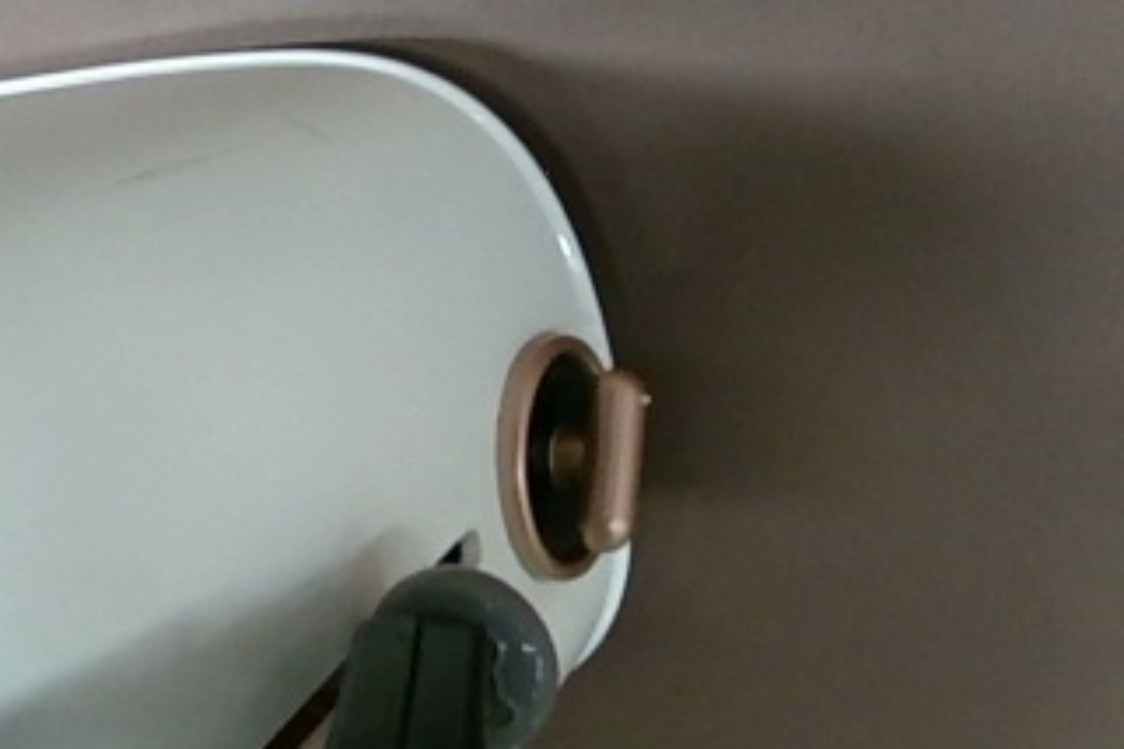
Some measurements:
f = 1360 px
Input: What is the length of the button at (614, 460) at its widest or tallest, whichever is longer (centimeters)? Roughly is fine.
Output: It measures roughly 4 centimeters.
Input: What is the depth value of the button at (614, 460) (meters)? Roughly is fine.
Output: Its depth is about 0.22 meters.
